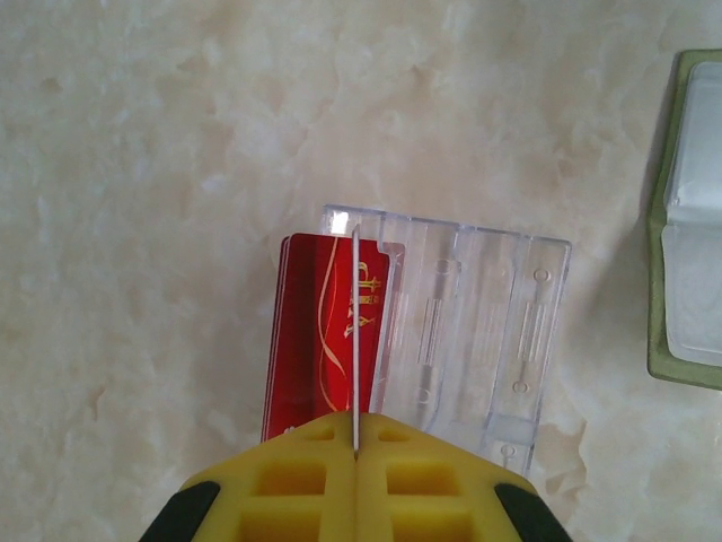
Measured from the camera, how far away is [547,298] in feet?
0.764

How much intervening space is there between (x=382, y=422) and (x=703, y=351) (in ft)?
0.545

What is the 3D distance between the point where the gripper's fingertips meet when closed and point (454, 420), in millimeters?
174

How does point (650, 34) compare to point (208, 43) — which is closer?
point (650, 34)

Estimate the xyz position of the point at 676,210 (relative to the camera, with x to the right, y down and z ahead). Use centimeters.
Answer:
(15.2, -3.0, 20.6)

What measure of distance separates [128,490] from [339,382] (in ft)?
0.803

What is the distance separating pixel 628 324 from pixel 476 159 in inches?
4.52

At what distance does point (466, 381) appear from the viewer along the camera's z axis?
0.812 feet

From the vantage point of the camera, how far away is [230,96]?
272mm

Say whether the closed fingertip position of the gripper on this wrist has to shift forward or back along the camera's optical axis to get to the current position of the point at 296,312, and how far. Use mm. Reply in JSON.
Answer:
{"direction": "forward", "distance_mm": 61}

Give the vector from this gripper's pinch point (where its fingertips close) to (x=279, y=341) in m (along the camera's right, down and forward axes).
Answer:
(-0.026, -0.011, 0.059)

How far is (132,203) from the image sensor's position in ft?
0.977

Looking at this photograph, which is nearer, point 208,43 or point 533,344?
point 533,344

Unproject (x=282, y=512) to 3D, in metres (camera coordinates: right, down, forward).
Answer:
(-0.009, 0.031, 0.058)

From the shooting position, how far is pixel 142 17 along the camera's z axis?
284 mm

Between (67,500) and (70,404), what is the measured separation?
0.254 feet

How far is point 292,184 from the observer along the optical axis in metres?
0.266

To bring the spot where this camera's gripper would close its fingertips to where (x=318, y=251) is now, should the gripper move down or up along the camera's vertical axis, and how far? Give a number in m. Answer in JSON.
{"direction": "up", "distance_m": 0.042}

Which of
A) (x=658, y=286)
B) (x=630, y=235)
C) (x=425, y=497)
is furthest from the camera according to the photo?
(x=630, y=235)

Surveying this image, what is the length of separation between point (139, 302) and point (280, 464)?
0.269 metres

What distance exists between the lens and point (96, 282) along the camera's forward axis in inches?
12.26

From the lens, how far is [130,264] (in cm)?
30.2

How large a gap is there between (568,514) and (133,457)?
285 millimetres

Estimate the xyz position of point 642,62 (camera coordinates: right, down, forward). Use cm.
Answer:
(14.0, -10.3, 21.3)

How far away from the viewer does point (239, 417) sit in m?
0.289

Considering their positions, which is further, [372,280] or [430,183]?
[430,183]

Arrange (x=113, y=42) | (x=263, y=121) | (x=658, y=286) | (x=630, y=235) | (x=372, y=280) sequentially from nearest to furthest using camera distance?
1. (x=372, y=280)
2. (x=658, y=286)
3. (x=630, y=235)
4. (x=263, y=121)
5. (x=113, y=42)
